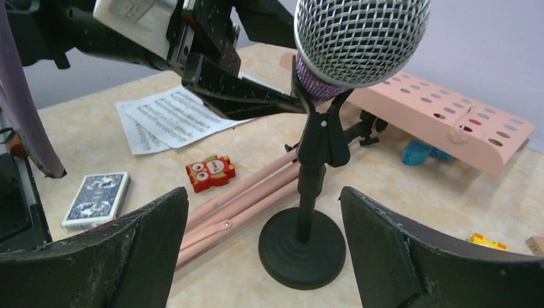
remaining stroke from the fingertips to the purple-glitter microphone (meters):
0.015
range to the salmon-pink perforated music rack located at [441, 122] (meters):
0.362
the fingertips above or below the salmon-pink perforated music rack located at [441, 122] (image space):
below
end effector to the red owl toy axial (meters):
0.177
